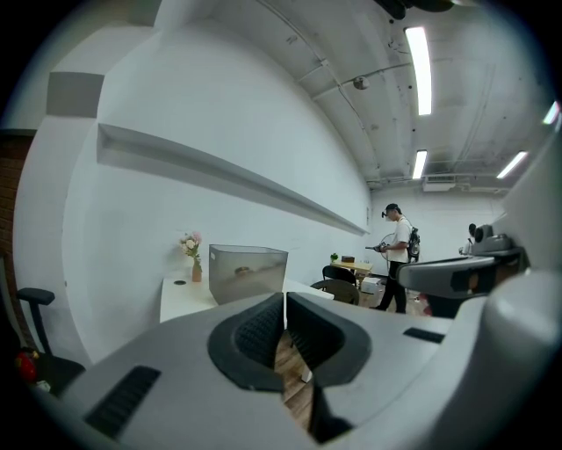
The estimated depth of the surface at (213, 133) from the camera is 637 mm.
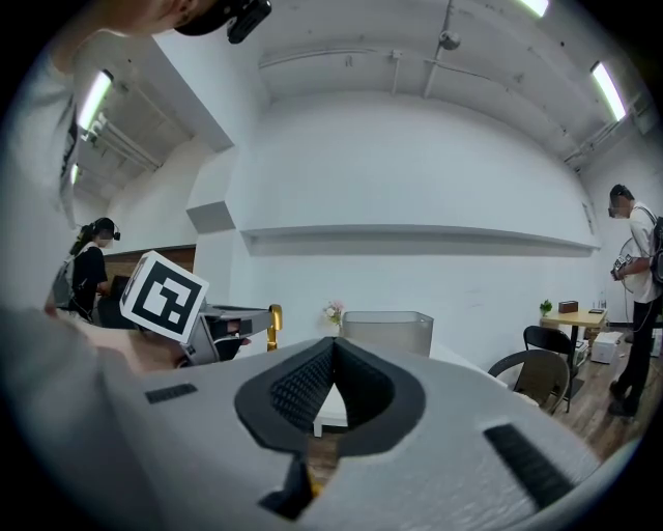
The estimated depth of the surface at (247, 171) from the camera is 1011 mm.
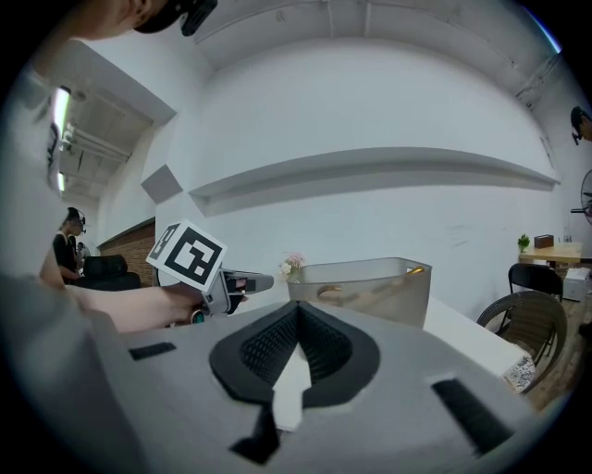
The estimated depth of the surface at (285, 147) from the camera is 635 mm.
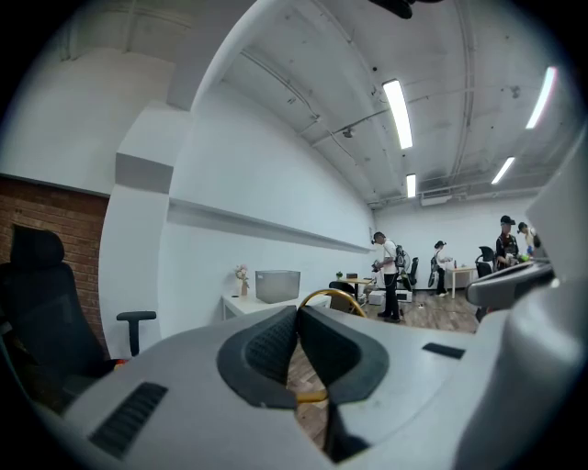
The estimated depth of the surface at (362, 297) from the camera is 2786 mm.
